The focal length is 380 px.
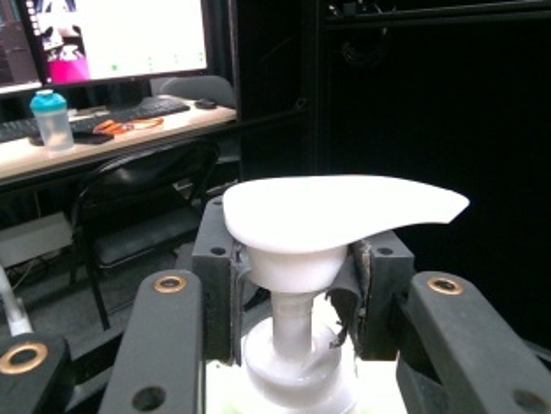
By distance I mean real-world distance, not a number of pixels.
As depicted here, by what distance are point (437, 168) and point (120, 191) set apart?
0.93 metres

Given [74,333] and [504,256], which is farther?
[74,333]

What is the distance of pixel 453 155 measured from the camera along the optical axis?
1136 mm

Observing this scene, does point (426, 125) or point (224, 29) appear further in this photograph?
point (224, 29)

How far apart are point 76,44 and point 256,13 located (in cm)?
65.8

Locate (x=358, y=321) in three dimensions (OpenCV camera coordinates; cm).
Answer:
(1.9, 2.6, 9.0)

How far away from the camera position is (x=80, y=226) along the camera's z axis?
41.61 inches

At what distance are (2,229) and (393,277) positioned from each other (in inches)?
64.92

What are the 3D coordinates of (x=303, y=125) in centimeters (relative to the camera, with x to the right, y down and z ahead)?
(9.8, -28.9, 137.4)

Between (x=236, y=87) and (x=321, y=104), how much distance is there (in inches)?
12.14

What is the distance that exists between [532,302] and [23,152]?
1.50m

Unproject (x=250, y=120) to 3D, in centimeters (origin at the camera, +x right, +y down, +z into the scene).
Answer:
(-8.1, -27.6, 122.0)

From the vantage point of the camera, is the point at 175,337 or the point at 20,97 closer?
the point at 175,337

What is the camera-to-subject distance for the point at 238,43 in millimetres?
1119

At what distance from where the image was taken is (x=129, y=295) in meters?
1.58

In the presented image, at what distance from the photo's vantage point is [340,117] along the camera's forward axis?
137.7 cm

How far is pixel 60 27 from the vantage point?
4.094 ft

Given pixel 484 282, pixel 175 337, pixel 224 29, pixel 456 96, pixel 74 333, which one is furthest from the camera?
pixel 224 29

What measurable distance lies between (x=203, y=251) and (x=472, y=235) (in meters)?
1.25

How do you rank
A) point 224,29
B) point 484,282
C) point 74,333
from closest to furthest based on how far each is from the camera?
point 484,282, point 74,333, point 224,29

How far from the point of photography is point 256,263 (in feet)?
0.30

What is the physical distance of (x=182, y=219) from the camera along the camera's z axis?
131.1cm

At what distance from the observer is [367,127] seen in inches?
51.73
